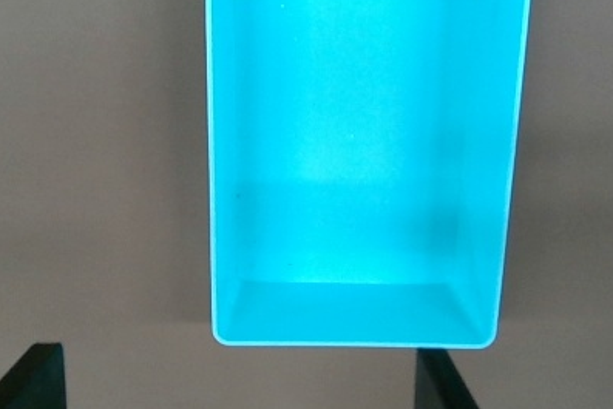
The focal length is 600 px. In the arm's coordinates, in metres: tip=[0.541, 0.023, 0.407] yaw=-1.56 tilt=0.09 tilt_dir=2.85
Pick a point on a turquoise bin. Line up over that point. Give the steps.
Turquoise bin: pixel (365, 71)
Where the gripper would land: (279, 123)
Gap right in the picture ≈ 0.077 m
Gap up in the picture ≈ 0.046 m
Picture right, in the arm's axes = (cos(yaw), sin(yaw)) = (cos(-1.56), sin(-1.56)) = (0.011, -1.000)
Picture up, in the arm's axes = (-sin(yaw), cos(yaw)) = (1.000, 0.011)
Move = gap right × picture right + gap up × picture up = 0.077 × (0.011, -1.000) + 0.046 × (1.000, 0.011) = (0.047, -0.076) m
Target = tip + move = (0.541, 0.023) + (0.047, -0.076) = (0.588, -0.053) m
Length of the move = √(0.047² + (-0.076)²) = 0.089 m
Lined up to begin with (within 0.02 m)? 0.089 ≥ 0.02, so no
